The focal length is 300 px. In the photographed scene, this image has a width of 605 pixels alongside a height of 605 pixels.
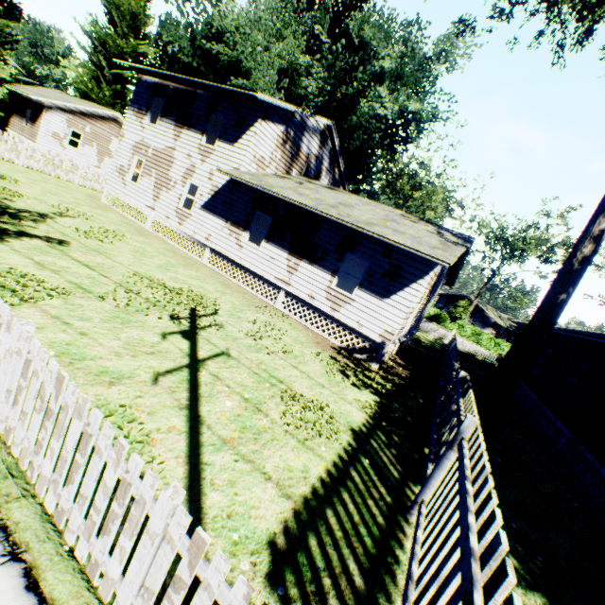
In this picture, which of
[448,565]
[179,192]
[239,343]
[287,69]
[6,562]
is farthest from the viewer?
[287,69]

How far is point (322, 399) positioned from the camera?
24.4 ft

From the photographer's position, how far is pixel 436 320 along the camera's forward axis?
45.8 meters

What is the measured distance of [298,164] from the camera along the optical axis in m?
18.2

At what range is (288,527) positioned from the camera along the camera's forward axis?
3807mm

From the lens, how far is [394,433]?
7383 millimetres

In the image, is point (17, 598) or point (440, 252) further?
point (440, 252)

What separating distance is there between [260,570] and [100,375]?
3645 millimetres

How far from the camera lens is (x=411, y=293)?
11.1 metres

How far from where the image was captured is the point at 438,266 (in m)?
12.5

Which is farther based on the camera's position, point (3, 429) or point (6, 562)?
point (3, 429)

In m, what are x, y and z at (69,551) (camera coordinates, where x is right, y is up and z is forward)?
(-2.02, -2.16, 2.62)

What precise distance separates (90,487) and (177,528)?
1.02 meters

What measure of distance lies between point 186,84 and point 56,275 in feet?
45.7

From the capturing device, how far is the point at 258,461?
4.61 metres

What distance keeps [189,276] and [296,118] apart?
10.5 metres

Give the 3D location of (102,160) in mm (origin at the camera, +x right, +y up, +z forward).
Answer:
(-19993, 14227, 30250)

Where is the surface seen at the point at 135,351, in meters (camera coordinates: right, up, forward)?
(-3.25, -0.95, 5.90)

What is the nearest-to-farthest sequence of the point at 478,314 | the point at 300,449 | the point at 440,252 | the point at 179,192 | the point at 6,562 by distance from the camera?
1. the point at 6,562
2. the point at 300,449
3. the point at 440,252
4. the point at 179,192
5. the point at 478,314

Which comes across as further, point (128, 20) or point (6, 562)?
point (128, 20)

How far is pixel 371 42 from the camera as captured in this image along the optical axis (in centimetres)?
2916

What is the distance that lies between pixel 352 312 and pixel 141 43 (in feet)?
134

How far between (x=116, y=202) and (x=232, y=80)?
16.5m
